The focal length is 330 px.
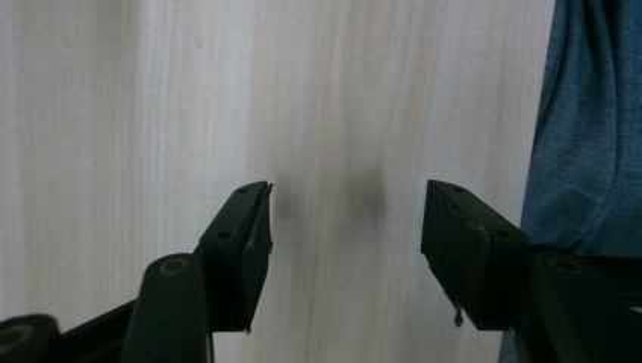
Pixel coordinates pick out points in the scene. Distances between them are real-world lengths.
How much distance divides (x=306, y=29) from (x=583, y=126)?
16.0 cm

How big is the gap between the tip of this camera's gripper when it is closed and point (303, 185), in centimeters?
2.1

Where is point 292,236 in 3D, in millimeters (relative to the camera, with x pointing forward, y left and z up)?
(128, 11, -21)

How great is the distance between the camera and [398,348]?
0.447 ft

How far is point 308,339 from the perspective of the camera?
134 mm

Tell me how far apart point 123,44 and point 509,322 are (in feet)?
0.47

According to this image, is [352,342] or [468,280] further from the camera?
[352,342]

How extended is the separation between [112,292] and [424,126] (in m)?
0.14

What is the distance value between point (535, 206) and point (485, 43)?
0.12 meters

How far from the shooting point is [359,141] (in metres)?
0.12

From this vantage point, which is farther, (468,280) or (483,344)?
(483,344)

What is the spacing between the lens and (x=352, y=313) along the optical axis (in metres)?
0.13

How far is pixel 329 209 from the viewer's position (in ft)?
0.42

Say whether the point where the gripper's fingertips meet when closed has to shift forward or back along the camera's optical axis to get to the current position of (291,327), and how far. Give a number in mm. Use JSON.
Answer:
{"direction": "forward", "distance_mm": 19}

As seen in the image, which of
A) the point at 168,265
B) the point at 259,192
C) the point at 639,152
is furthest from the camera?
the point at 639,152

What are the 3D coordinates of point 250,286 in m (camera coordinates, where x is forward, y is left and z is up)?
(0.075, 0.016, -0.024)

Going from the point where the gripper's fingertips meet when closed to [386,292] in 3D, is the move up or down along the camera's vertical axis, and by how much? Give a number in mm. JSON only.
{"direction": "down", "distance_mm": 38}

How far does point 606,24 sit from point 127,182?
0.24 metres

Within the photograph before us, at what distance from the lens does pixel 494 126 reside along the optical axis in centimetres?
12.7

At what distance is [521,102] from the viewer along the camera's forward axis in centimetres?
12.6

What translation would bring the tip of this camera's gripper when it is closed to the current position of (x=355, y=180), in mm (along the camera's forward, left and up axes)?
(13, -3, 8)

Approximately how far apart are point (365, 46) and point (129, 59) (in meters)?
0.09

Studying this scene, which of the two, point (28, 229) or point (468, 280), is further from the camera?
point (28, 229)

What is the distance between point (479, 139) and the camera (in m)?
0.13

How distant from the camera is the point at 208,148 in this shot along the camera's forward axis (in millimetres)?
122

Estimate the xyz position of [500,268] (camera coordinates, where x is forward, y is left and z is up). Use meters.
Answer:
(0.069, -0.038, -0.018)

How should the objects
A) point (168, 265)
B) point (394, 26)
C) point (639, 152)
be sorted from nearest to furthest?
point (168, 265)
point (394, 26)
point (639, 152)
